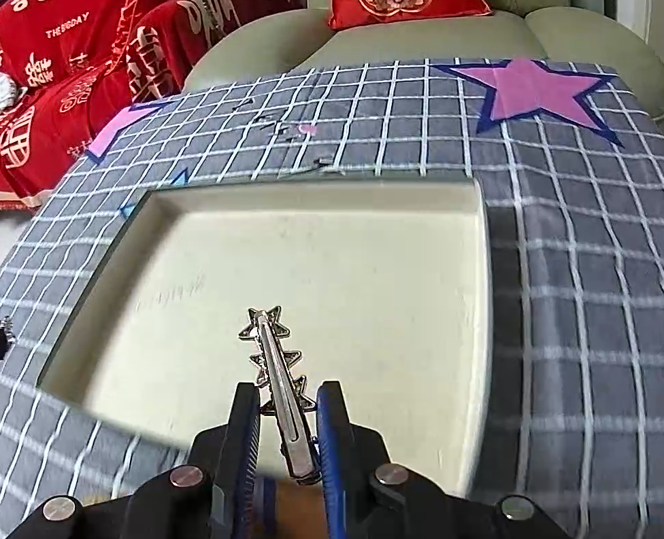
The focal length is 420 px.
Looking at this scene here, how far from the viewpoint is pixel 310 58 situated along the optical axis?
0.830 m

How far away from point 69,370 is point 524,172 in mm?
399

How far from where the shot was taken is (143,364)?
274 millimetres

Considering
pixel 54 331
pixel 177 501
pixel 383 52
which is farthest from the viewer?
pixel 383 52

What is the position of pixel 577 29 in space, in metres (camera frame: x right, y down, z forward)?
(0.508, -0.483, 0.633)

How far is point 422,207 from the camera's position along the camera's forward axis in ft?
1.011

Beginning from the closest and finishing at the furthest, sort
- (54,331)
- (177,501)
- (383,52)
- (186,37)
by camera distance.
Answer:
(177,501) < (54,331) < (383,52) < (186,37)

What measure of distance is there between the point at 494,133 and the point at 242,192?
240mm

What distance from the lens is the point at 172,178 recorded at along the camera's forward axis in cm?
42.7

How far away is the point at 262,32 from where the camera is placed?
2.781 feet

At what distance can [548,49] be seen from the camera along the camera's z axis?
25.35 inches

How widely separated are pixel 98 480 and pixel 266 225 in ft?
0.767

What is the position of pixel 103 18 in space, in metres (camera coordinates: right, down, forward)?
(-0.894, -1.056, 1.302)

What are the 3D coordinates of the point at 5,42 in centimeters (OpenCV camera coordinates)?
(-159.7, -120.3, 139.6)

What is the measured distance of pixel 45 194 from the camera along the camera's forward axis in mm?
1331

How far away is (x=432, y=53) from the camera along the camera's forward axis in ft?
2.359

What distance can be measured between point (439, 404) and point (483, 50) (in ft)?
2.358

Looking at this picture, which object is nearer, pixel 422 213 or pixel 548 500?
pixel 548 500

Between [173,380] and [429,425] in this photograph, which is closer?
[429,425]

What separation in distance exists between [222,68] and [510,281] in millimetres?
740

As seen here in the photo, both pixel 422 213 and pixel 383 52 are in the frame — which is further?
pixel 383 52

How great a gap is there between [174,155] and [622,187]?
1.539 ft

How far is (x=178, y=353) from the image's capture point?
27.4 cm
